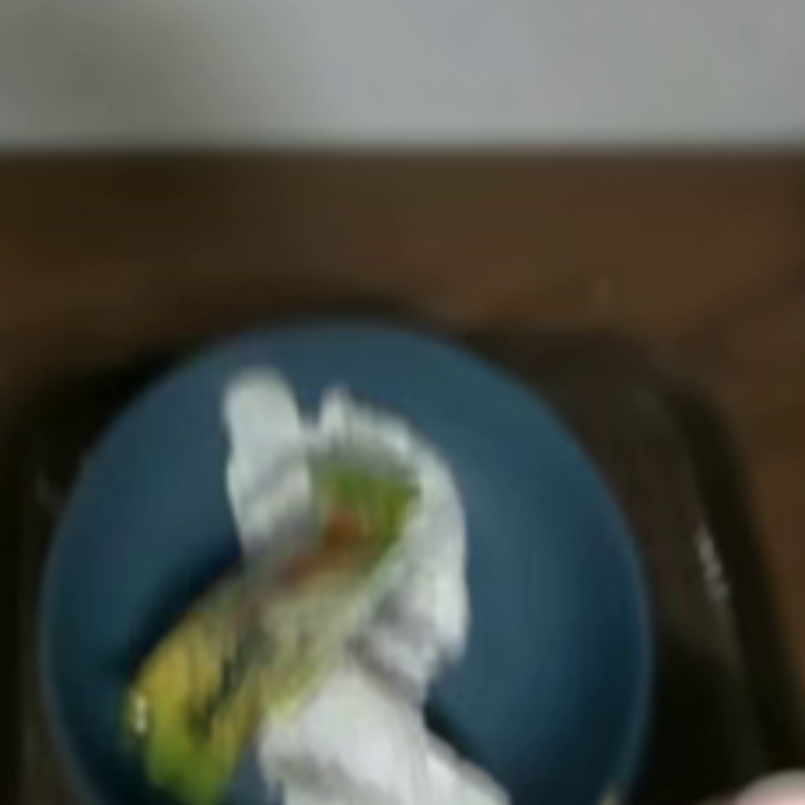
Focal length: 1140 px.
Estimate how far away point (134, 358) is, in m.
0.449
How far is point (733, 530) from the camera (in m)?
0.474
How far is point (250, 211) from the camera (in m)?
0.492
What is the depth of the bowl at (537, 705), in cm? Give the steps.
Actual size ≈ 20.4 cm
Opposite edges: (40, 619), (649, 619)
Apparent size = 649 - 40 = 609 px
Depth = focal length * actual size / apparent size = 1140 * 20.4 / 609 = 38.2 cm
